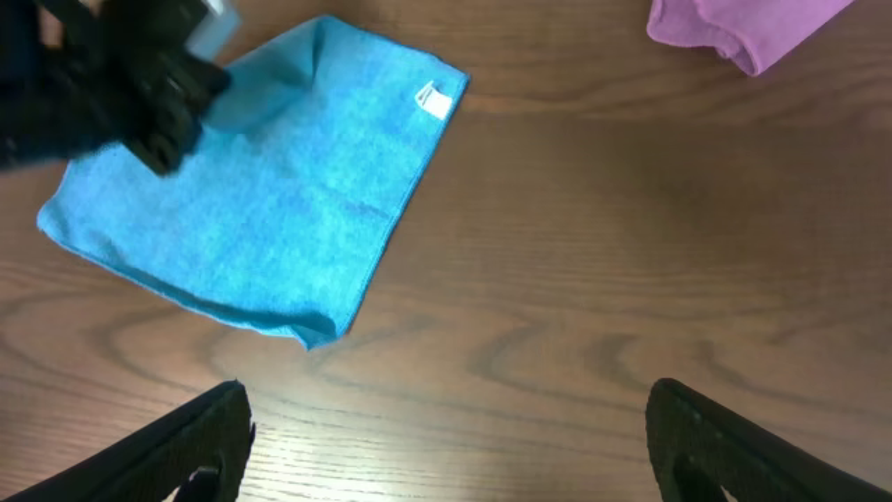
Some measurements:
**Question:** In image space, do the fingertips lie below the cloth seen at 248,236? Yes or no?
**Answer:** yes

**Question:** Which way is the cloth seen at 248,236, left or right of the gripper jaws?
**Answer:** left

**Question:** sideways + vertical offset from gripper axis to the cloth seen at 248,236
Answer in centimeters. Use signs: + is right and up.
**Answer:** (-17.0, -8.2)

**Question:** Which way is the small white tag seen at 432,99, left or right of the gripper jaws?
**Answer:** left

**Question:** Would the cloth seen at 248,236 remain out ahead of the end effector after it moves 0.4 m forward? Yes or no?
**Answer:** no

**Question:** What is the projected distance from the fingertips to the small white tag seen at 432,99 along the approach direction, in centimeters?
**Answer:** 34.4

